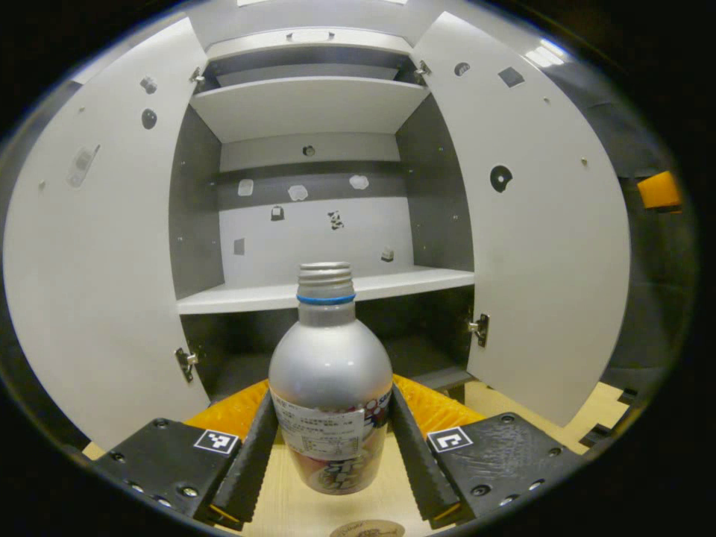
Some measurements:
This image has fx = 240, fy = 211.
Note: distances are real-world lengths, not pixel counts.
direct distance point (372,308)–point (226,304) = 14.2 inches
direct distance point (389,409)–point (453,413) = 1.5 inches
direct distance point (401,235)–point (286,376) = 21.7 inches
depth at point (453,413) = 3.4 inches
point (226,304) range from camera = 10.4 inches
depth at point (389,409) = 4.3 inches
point (207,359) z-depth = 12.4 inches
point (372,308) z-depth = 22.0 inches
